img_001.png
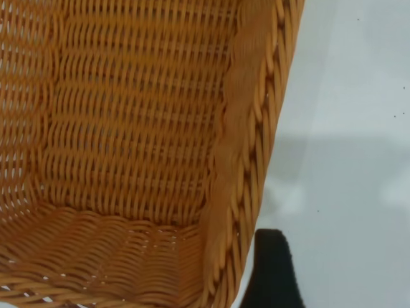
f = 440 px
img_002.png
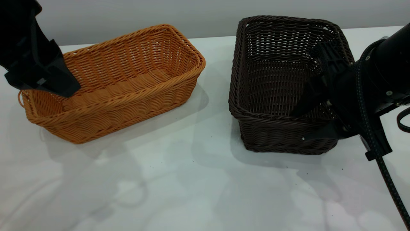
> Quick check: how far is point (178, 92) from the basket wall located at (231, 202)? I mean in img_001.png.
11.3 cm
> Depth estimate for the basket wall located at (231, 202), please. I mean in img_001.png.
21.1 cm
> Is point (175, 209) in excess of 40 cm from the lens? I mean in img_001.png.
No
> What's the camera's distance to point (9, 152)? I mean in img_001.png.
30.0 cm
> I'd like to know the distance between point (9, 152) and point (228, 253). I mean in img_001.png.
17.6 cm
